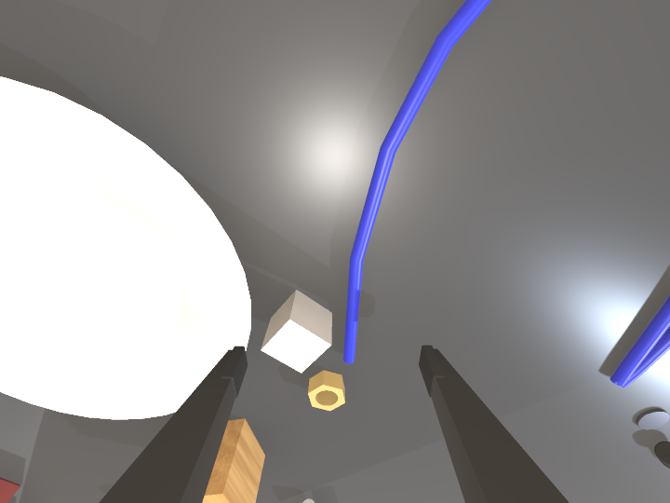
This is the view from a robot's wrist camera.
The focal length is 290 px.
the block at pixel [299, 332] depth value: 5 inches
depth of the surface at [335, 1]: 4 inches
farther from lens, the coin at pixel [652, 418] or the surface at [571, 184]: the coin at pixel [652, 418]
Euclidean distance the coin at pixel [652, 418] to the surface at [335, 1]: 11 inches
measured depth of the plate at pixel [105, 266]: 5 inches
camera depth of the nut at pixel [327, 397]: 7 inches
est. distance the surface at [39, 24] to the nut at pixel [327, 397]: 8 inches
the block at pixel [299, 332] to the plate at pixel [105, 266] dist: 4 inches
